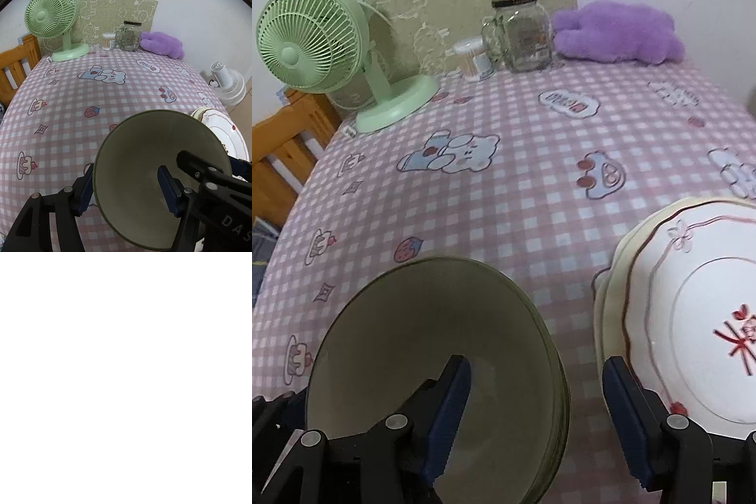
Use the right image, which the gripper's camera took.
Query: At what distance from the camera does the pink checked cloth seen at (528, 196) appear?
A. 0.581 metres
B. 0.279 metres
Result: B
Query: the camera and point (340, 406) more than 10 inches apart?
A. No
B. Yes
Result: A
